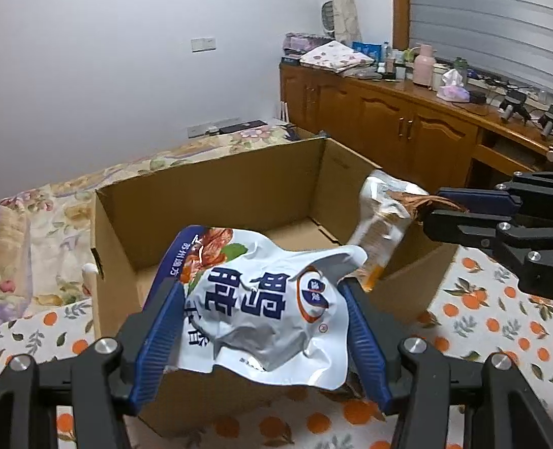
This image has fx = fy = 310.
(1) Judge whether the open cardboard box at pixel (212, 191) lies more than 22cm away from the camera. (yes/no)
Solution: yes
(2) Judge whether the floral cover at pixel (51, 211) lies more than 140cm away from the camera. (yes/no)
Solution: no
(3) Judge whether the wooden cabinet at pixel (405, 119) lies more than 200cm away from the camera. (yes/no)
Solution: no
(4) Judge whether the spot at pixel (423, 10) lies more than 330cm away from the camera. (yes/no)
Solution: no
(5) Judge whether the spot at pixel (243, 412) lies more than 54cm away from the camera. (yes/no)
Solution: no
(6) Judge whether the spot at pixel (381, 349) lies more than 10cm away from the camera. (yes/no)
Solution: no
